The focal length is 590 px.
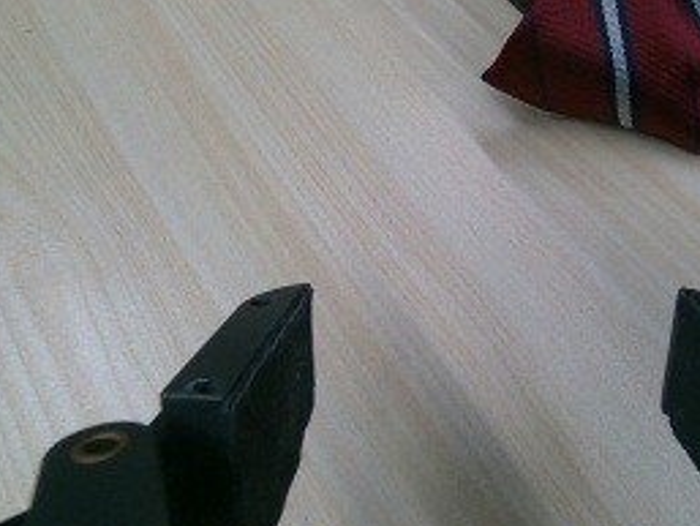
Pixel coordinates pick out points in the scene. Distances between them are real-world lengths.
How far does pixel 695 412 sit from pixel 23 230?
17.0 cm

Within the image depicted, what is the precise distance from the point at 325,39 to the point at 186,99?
45mm

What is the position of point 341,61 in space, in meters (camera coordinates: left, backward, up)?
(0.002, -0.183, 0.061)

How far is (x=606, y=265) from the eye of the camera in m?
0.146

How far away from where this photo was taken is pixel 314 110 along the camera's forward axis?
0.580ft

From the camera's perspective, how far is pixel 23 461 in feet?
0.486

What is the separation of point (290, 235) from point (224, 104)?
4.8 centimetres

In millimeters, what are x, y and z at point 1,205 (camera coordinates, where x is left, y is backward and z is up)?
(95, -178, 16)

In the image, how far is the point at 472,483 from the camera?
13.1 cm

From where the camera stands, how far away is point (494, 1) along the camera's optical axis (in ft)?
0.606

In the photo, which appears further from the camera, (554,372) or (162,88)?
(162,88)

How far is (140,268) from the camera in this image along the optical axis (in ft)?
0.538

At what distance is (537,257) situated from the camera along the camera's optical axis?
0.492 ft

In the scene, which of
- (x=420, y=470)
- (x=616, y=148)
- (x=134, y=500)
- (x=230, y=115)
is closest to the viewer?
(x=134, y=500)

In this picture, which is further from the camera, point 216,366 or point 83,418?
point 83,418

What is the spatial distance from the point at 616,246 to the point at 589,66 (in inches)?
1.82

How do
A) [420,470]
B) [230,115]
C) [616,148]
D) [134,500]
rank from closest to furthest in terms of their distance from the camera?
1. [134,500]
2. [420,470]
3. [616,148]
4. [230,115]

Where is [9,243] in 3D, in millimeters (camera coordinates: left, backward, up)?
(90, -172, 5)

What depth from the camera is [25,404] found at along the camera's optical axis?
154mm

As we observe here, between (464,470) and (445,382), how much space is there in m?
0.021

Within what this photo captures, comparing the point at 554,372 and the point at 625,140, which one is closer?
the point at 554,372

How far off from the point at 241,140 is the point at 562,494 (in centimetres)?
12.7

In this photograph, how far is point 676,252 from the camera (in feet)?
0.476
